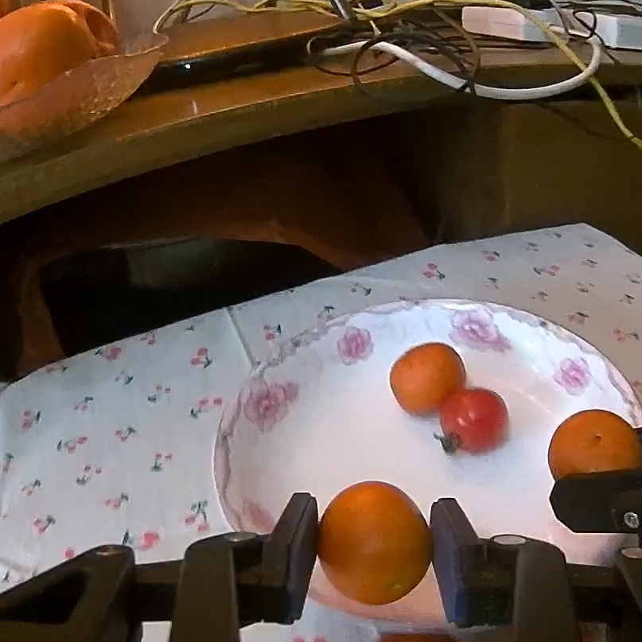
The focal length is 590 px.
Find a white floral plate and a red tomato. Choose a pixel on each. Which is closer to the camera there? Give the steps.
White floral plate: pixel (290, 407), depth ≈ 28.1 cm
Red tomato: pixel (475, 420), depth ≈ 25.1 cm
Depths: 25.1 < 28.1
Closer to the camera: red tomato
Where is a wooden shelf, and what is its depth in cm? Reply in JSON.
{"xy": [290, 106], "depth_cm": 31.8}
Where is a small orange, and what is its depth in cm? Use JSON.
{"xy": [371, 543], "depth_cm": 13.9}
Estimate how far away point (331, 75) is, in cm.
35.3
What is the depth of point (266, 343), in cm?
34.7
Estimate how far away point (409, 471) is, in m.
0.26
